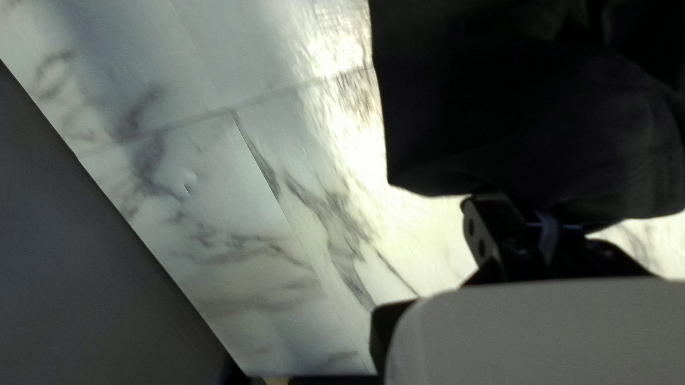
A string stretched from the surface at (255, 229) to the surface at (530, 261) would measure 26 cm.
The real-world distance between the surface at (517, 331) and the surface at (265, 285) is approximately 33 cm.
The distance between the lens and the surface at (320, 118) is 27 cm.
